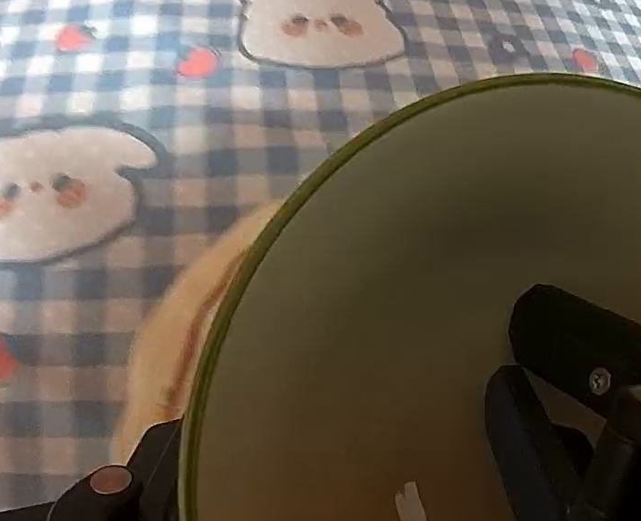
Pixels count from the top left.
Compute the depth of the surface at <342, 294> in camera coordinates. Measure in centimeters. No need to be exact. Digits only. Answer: 10
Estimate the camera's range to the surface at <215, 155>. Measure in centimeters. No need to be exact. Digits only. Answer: 26
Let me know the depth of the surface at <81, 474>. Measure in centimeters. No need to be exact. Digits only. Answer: 19
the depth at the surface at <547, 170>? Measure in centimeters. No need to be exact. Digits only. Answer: 10
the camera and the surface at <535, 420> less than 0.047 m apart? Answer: no
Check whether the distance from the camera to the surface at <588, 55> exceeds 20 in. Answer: no
